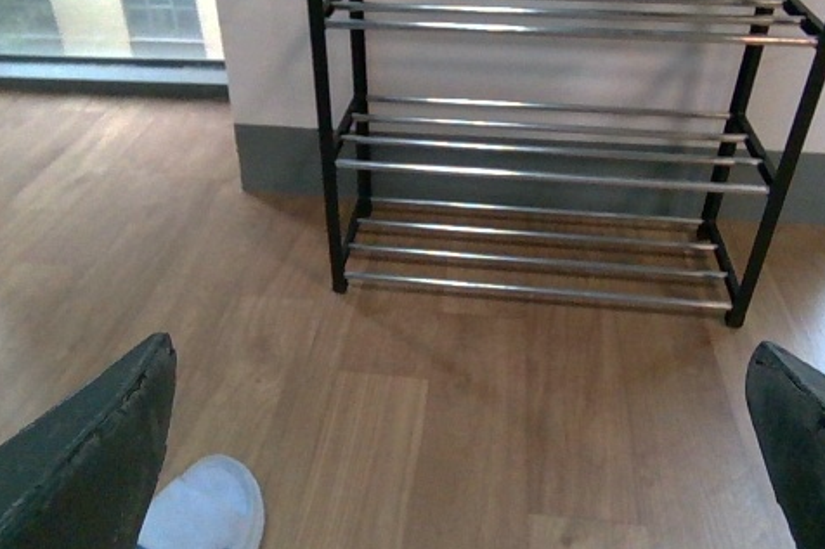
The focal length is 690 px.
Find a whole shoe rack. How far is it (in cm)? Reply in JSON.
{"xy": [399, 239], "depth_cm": 99.0}
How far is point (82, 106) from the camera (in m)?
1.389
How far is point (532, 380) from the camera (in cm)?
76.5
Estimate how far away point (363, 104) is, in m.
0.972
